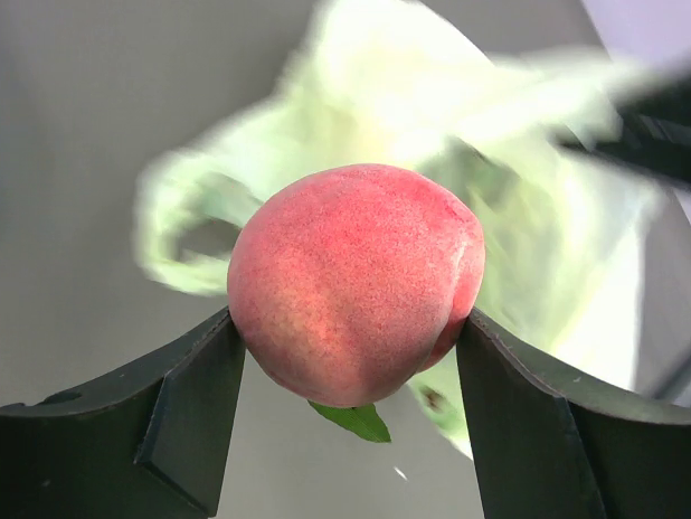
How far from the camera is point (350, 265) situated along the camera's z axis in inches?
4.50

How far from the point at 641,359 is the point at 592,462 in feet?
1.886

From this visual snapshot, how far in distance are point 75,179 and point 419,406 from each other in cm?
32.6

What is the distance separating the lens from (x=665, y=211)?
609 millimetres

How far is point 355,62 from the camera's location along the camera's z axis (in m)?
0.301

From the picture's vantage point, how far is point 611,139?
0.728 feet

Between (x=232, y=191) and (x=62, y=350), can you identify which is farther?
(x=62, y=350)

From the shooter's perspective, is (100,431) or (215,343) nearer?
(100,431)

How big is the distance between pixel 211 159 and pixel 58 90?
6.12 inches

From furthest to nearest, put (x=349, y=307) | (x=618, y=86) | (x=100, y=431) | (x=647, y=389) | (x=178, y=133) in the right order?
(x=647, y=389) > (x=178, y=133) > (x=618, y=86) > (x=349, y=307) > (x=100, y=431)

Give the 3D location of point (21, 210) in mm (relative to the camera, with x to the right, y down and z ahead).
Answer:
(-215, -32, 287)

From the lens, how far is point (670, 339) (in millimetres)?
558

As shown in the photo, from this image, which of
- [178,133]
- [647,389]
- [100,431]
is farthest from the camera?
[647,389]

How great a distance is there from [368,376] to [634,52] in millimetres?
749

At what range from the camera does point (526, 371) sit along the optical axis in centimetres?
8.9

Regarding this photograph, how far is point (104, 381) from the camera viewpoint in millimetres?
85

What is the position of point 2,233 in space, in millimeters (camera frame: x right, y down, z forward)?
(-222, -17, 280)

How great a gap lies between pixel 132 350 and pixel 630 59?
29.89 inches

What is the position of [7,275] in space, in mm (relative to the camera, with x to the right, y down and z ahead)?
(-217, 10, 277)

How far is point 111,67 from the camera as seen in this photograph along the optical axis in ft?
1.078

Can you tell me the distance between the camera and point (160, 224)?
0.235 m

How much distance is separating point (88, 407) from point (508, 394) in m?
0.081
